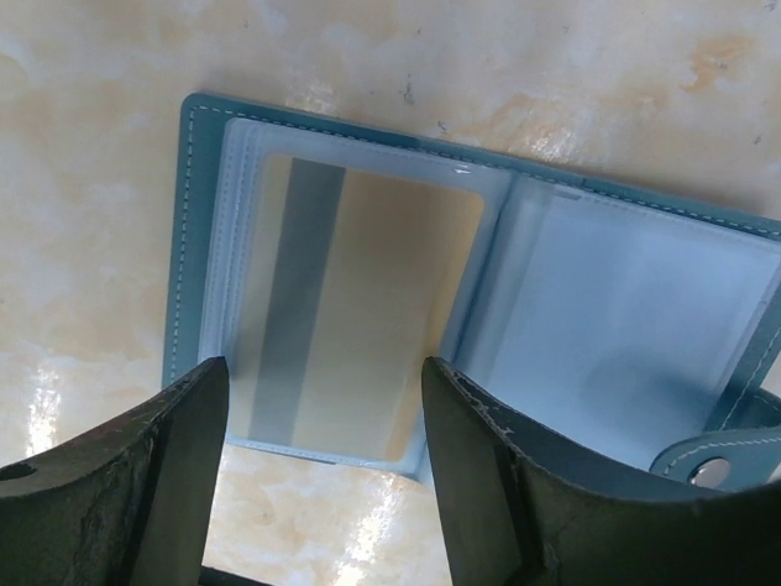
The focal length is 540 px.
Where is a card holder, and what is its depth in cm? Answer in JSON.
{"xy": [379, 249], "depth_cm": 13.7}
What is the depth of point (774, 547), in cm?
3.6
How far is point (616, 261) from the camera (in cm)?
12.8
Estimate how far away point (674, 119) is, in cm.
13.0
